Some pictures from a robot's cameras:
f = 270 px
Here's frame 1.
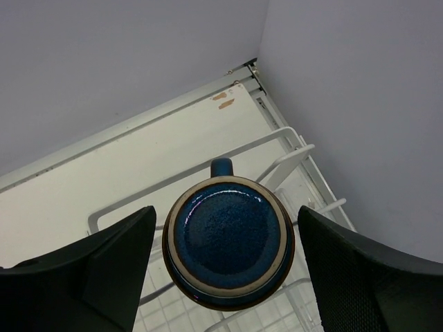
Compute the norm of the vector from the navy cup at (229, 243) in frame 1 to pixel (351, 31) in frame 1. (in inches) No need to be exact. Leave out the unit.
11
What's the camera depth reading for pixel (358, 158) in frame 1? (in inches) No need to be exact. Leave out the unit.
15
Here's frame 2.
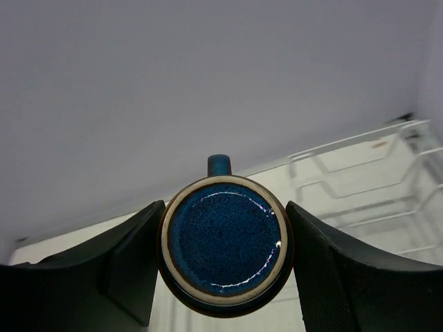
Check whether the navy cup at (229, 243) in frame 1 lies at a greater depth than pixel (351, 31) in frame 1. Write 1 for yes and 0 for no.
0
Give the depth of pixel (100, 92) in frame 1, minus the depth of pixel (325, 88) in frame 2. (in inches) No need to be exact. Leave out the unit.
-6
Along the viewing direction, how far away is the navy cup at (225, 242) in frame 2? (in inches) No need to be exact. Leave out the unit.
4
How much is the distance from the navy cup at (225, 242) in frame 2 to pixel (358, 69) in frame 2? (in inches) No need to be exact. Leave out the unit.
20
